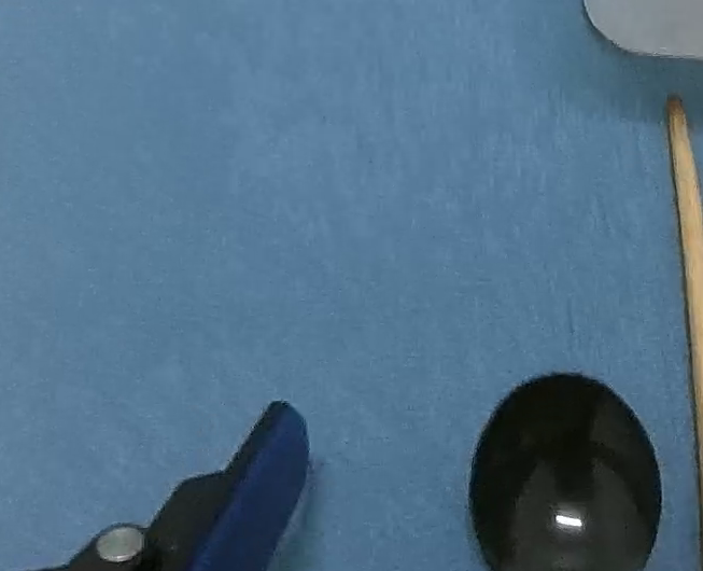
Determine whether the blue mat @ (255,185) is located at a distance greater than 100 mm from the camera. Yes or no? Answer: Yes
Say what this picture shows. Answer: It shows a gripper finger above a blue surface with a glossy black rounded object, a slim wooden stick and part of a pale grey item.
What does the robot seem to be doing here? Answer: The gripper seems to be over a table with utensil-like items on it, perhaps to pick one up, though it isn't holding anything that can be seen.
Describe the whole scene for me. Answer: A plain blue surface fills most of the view, with a dark and blue gripper finger reaching in from the bottom. A shiny black oval object, which looks like the head of a spoon, lies at the lower right. A thin wooden stick runs along the right edge, and the rounded corner of something pale grey shows at the top right.
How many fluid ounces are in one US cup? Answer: 8 fluid ounces
